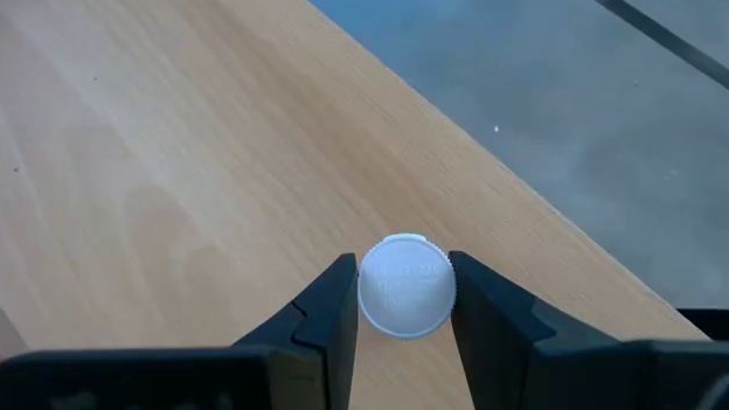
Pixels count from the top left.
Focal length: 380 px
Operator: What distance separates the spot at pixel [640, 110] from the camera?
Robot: ~49.0in
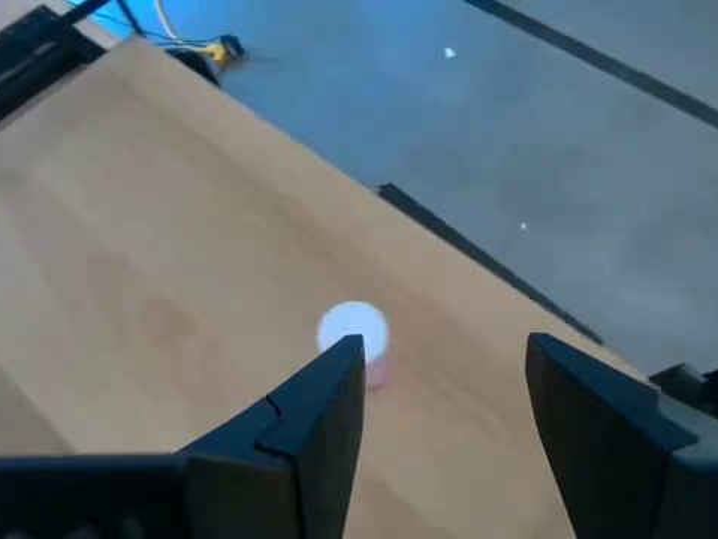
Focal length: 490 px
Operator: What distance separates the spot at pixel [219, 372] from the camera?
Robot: ~9.8in
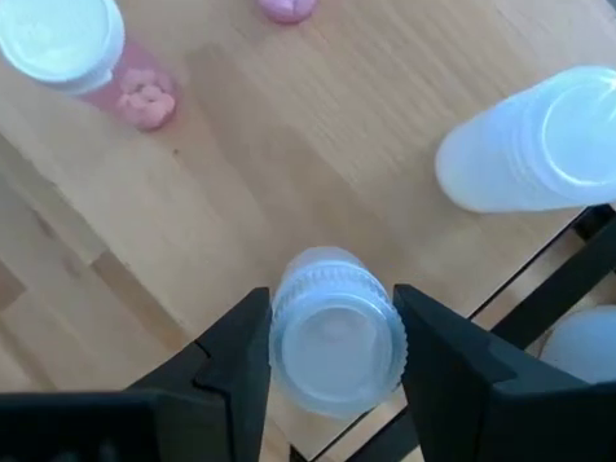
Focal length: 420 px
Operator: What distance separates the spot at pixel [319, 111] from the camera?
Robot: ~6.0in
